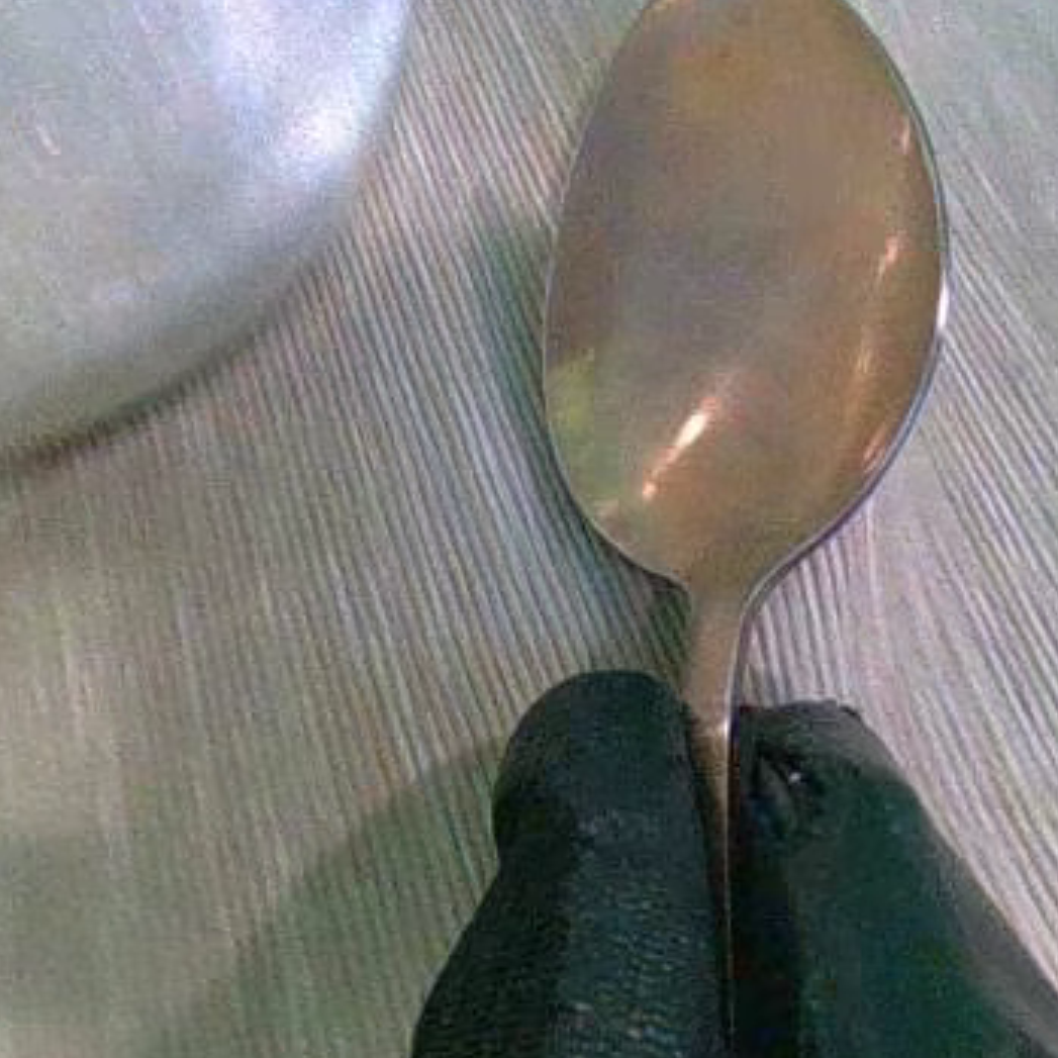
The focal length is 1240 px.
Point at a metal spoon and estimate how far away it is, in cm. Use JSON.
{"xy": [744, 262], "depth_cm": 11.2}
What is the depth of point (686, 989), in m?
0.064
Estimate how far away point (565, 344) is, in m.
0.116
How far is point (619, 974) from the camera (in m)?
0.063
